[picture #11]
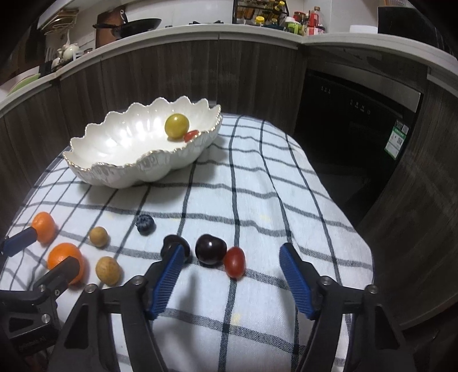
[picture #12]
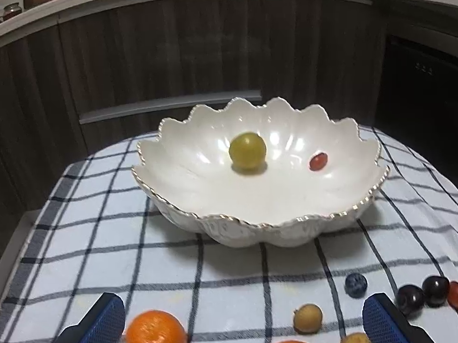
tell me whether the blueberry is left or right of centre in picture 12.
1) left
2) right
2) right
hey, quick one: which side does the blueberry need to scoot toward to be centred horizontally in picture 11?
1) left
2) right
2) right
